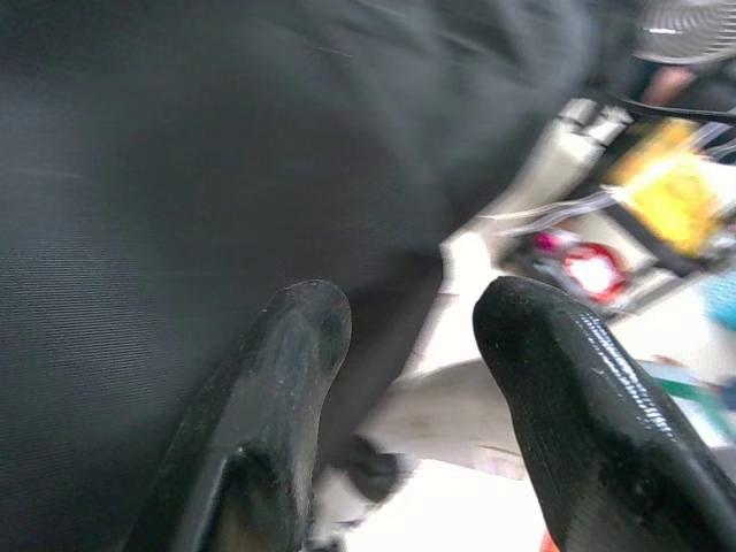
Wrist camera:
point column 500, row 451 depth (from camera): 0.358 m
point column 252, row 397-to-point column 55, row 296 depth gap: 0.034 m
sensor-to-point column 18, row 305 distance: 0.092 m
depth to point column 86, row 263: 0.100 m
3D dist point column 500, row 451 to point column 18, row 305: 0.340 m
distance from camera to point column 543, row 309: 0.077 m
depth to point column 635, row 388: 0.061 m
